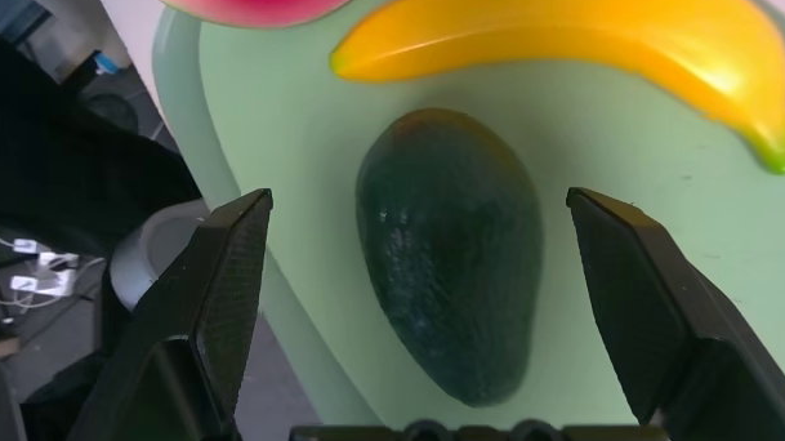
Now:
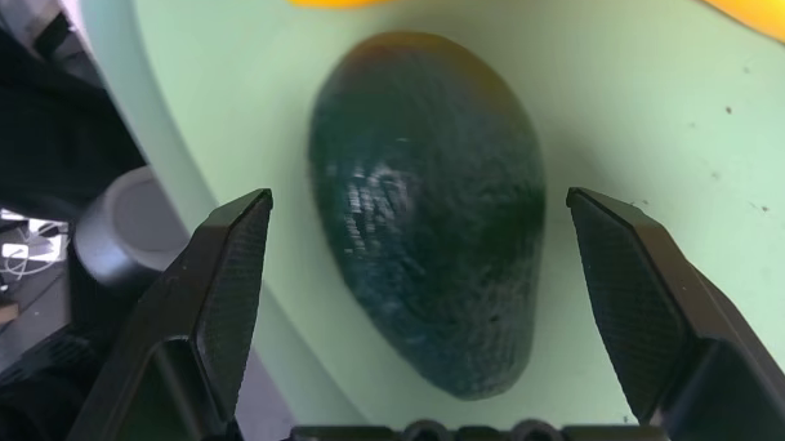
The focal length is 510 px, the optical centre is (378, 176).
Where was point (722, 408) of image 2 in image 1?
on the gripper
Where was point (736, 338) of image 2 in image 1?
on the gripper
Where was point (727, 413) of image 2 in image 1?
on the gripper
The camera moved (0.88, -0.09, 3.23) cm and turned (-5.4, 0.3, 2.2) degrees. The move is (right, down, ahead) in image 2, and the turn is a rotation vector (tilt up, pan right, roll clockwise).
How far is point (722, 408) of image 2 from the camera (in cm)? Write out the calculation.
Match in image 1: it moves with the camera, so can't triangulate
Depth by eye ~ 7.5 cm
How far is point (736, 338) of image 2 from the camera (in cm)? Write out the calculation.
Match in image 1: it moves with the camera, so can't triangulate
Depth by eye ~ 7.5 cm
